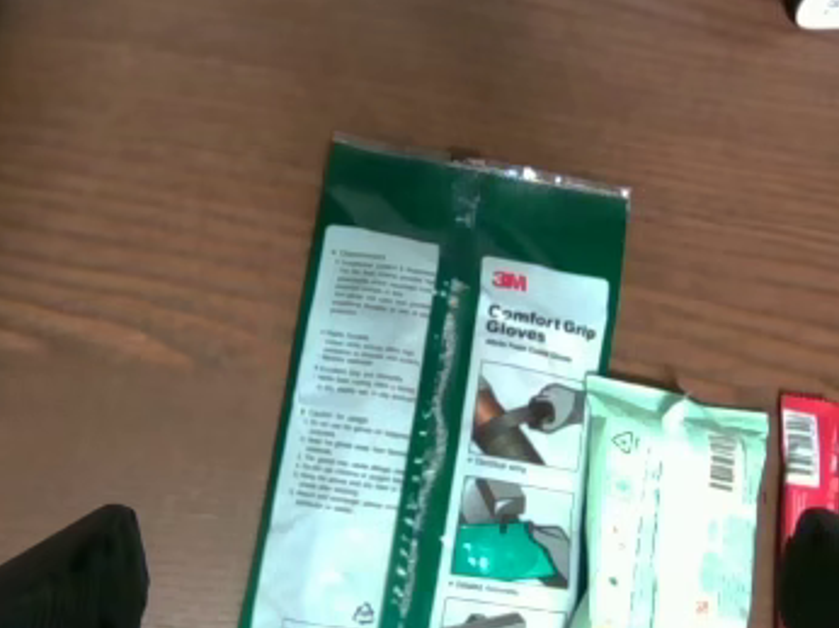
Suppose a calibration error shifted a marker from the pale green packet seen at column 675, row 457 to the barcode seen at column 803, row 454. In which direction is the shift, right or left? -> right
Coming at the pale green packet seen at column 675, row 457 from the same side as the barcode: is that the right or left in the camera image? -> right
